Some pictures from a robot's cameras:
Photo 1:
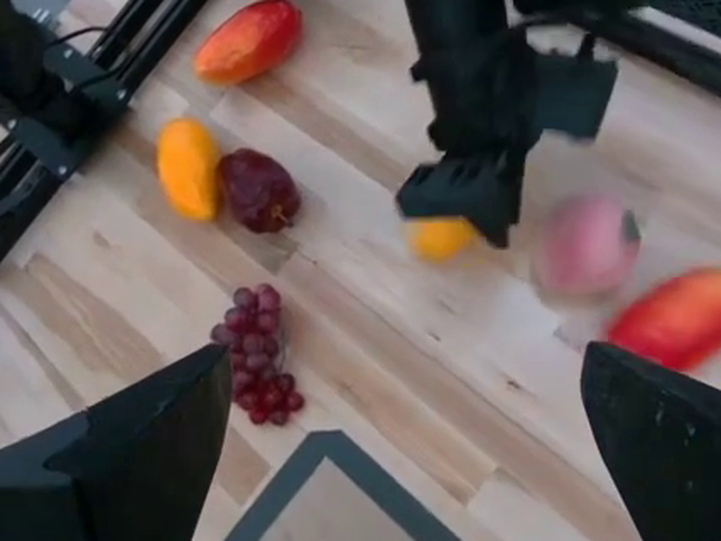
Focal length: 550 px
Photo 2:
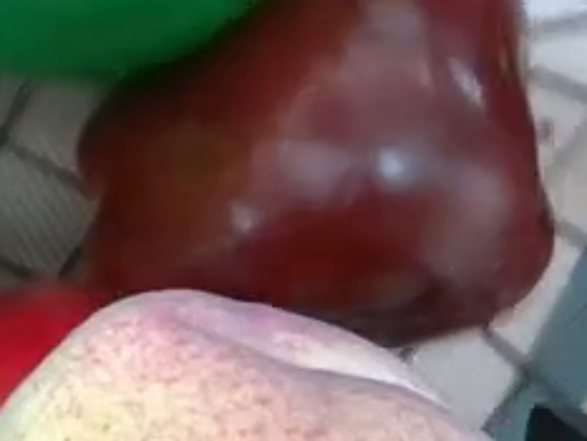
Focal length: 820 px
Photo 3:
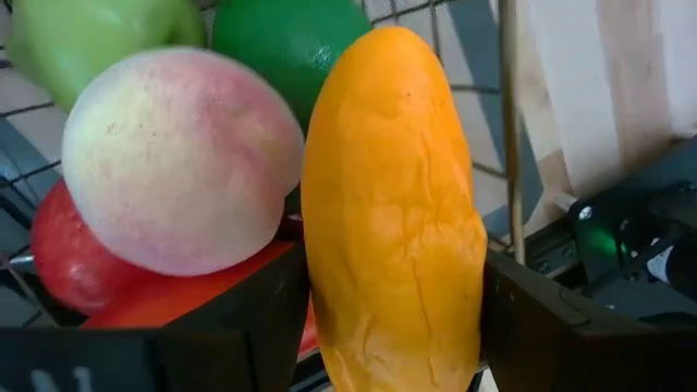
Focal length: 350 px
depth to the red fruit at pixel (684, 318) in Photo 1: 0.37 m.
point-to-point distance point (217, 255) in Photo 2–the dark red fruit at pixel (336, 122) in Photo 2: 0.03 m.
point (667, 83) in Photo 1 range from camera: 0.48 m.
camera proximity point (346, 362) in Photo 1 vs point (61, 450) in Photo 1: Point (61, 450) in Photo 1.
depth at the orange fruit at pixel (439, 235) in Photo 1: 0.46 m.
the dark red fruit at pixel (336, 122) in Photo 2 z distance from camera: 0.13 m.
